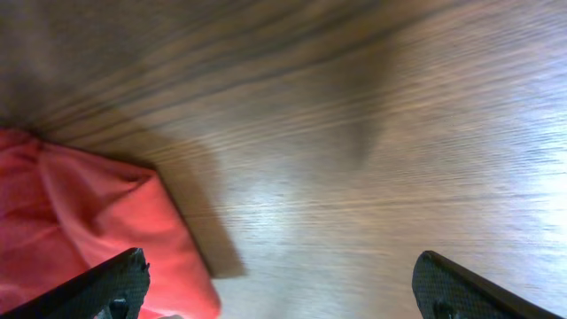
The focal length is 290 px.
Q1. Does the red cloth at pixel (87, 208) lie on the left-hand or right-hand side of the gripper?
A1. left

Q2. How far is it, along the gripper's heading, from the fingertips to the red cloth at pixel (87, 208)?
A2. Looks like 8.1 centimeters.

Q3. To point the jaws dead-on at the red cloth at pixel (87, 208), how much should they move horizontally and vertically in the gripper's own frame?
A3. The gripper should go 12.6 centimeters left and 3.5 centimeters down.

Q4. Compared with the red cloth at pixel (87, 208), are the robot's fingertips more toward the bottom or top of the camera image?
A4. The robot's fingertips are closer to the bottom edge than the red cloth at pixel (87, 208).

